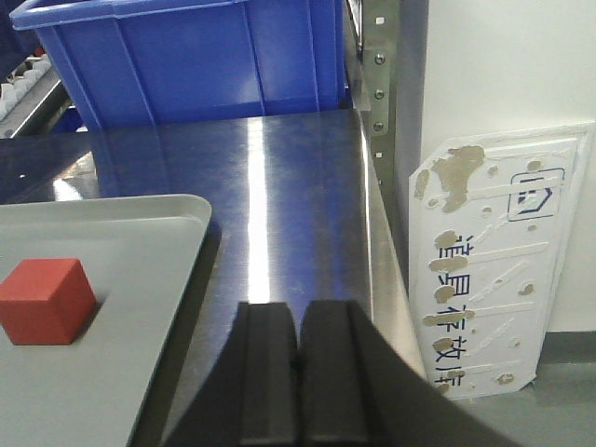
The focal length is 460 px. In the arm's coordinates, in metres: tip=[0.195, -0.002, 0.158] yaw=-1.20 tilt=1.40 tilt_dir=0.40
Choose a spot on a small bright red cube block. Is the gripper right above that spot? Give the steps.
Small bright red cube block: pixel (47, 295)
Where the gripper would land: (295, 323)
Offset right in the picture ~ -0.138 m
Offset up in the picture ~ 0.098 m
Picture right, in the arm's axes = (cos(yaw), sin(yaw)) = (cos(-1.20), sin(-1.20)) = (0.362, -0.932)
Picture up, in the arm's axes = (-sin(yaw), cos(yaw)) = (0.932, 0.362)
Move = offset right * picture right + offset up * picture up = -0.138 * (0.362, -0.932) + 0.098 * (0.932, 0.362) = (0.041, 0.164) m
Goal = tip + move = (0.195, -0.002) + (0.041, 0.164) = (0.236, 0.162) m
Length of the move = sqrt(0.041**2 + 0.164**2) = 0.169 m
Lined up (within 0.02 m)? 0.169 >= 0.02, so no
